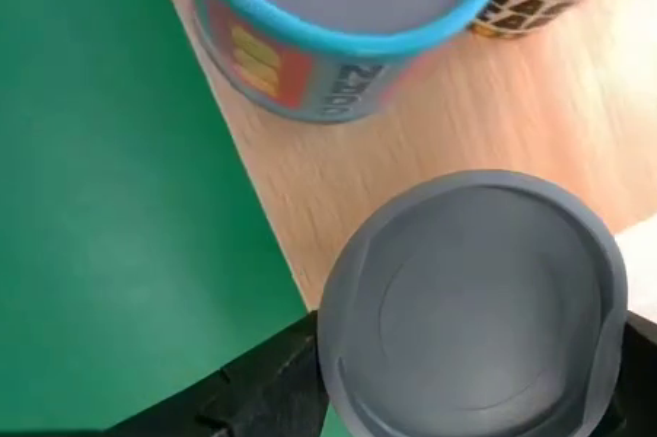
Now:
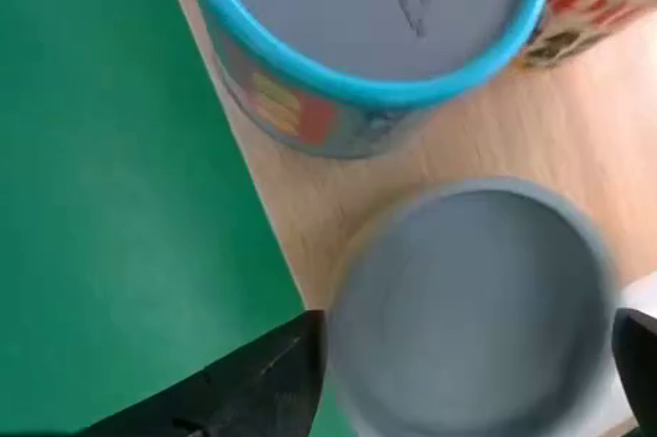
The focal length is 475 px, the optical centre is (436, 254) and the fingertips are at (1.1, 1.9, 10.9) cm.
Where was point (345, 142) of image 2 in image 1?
[323, 102]
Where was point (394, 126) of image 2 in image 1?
[368, 83]
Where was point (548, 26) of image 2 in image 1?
out of view
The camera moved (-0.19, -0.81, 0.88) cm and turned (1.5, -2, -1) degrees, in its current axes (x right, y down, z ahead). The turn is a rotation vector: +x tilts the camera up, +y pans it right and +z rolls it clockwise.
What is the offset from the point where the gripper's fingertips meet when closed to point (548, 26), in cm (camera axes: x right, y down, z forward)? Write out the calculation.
Same point in image 1: out of view, so can't triangulate
Estimated depth ≈ 11.5 cm
Right of the camera = (x - centre x) * depth / focal length = (548 - 436) * 11.5 / 475 = 2.7 cm
Down from the camera = (y - centre y) * depth / focal length = (26 - 254) * 11.5 / 475 = -5.5 cm
From the fingertips = (right, down, depth) - fingertips = (2.7, -5.5, 11.5) - (1.1, 1.9, 10.9) = (1.6, -7.4, 0.6) cm
If I closed now, would that point be between the fingertips? no
